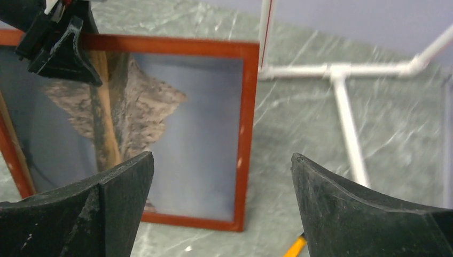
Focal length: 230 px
Distance from the claw tips to the glossy brown backing board located at (162,45) is estimated at 22.2 centimeters.
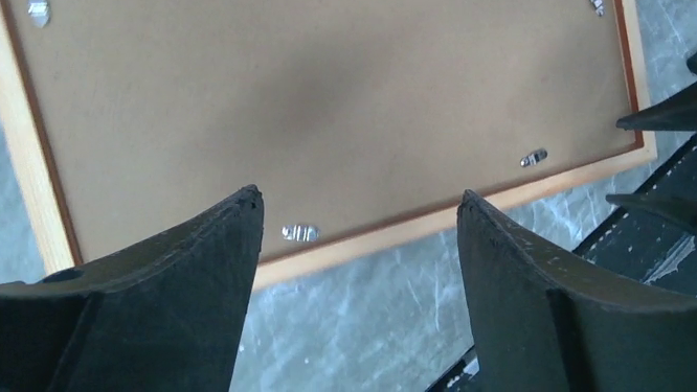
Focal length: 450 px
Distance from the claw tips to the board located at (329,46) is estimated at 17.0 centimeters.
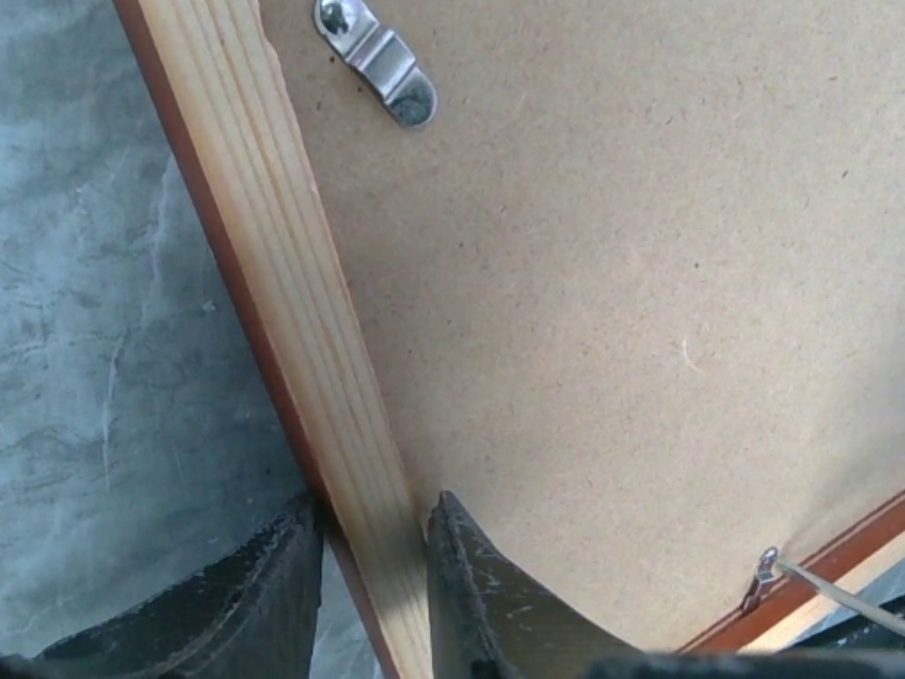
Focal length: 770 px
Distance from the claw tips to the small metal clip located at (368,45) is estimated at 8.1 centimeters.
